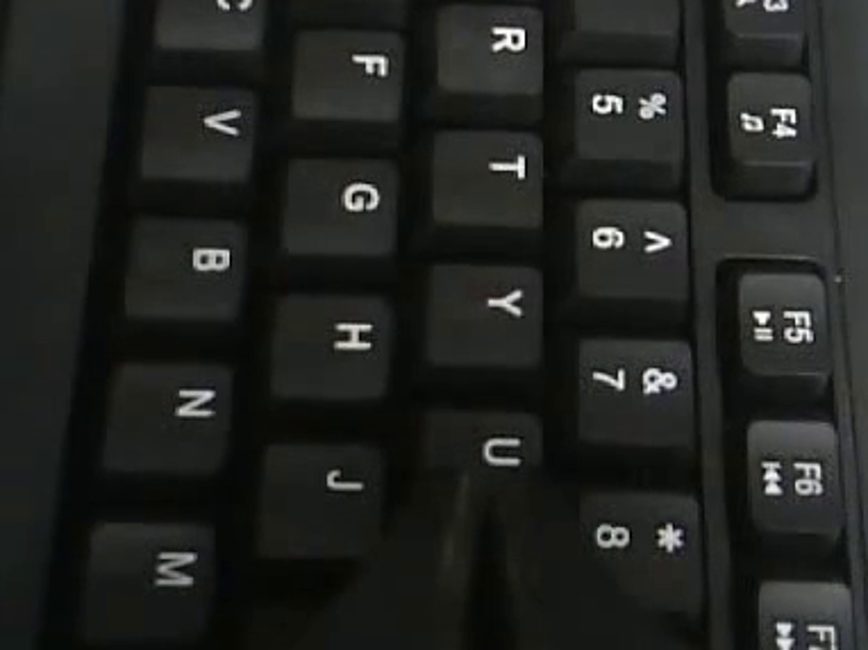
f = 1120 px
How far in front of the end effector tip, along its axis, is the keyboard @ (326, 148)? Roughly 1.8in
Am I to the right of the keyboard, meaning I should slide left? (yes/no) Yes
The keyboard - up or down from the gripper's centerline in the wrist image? Up
